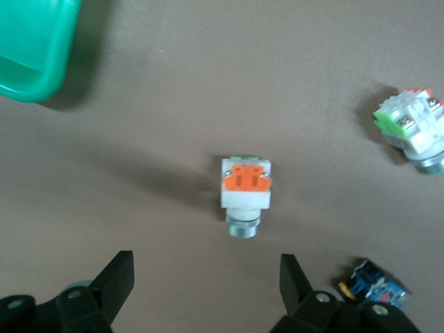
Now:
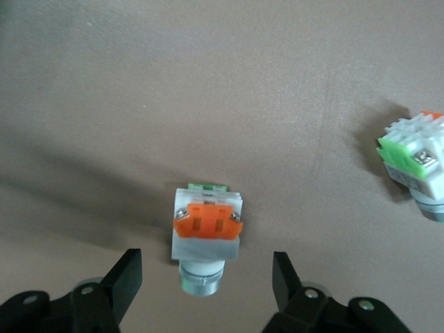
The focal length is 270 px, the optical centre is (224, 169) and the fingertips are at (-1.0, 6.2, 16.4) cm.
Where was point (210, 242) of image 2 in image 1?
[249, 194]
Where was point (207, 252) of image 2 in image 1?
[247, 202]
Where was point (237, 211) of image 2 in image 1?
[267, 171]
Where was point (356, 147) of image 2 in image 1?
[358, 121]
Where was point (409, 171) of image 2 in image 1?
[397, 134]
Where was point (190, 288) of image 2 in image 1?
[235, 232]
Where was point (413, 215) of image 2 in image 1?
[413, 174]
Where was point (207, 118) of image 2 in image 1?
[241, 107]
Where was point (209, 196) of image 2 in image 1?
[246, 162]
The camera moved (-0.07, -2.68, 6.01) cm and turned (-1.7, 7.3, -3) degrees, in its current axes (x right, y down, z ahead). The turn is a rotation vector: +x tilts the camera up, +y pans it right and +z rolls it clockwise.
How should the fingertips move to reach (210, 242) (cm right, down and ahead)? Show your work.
In image 1: (249, 194)
Lens distortion: small
Without the rotation = (249, 194) rotated by (1.7, -7.3, 3) degrees = (213, 186)
Shift in y = 186 - 242 = -56 px
Pixels from centre = 186 - 169 = 17 px
Depth = (focal length · move down - pixels from centre · move ahead) / shift = (270 · (-2.68) - 17 · 6.01) / (-56) = (-723.6 - 102.17) / (-56) = -825.77 / (-56) = 14.7 cm
Right of the camera = (x - centre x) · depth / focal length = (210 - 224) · 14.7 / 270 = -0.8 cm
Down from the camera = (y - centre y) · depth / focal length = (242 - 169) · 14.7 / 270 = 4.0 cm
From the fingertips = (right, down, depth) - fingertips = (-0.8, 4.0, 14.7) - (-1.0, 6.2, 16.4) = (0.2, -2.2, -1.7) cm
Between the fingers? no
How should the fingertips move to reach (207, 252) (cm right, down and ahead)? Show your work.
In image 1: (247, 202)
Lens distortion: small
Without the rotation = (247, 202) rotated by (1.7, -7.3, 3) degrees = (211, 194)
Shift in y = 194 - 252 = -58 px
Pixels from centre = 194 - 169 = 25 px
Depth = (focal length · move down - pixels from centre · move ahead) / shift = (270 · (-2.68) - 25 · 6.01) / (-58) = (-723.6 - 150.25) / (-58) = -873.85 / (-58) = 15.1 cm
Right of the camera = (x - centre x) · depth / focal length = (207 - 224) · 15.1 / 270 = -1.0 cm
Down from the camera = (y - centre y) · depth / focal length = (252 - 169) · 15.1 / 270 = 4.6 cm
From the fingertips = (right, down, depth) - fingertips = (-1.0, 4.6, 15.1) - (-1.0, 6.2, 16.4) = (0.0, -1.6, -1.3) cm
Between the fingers? maybe
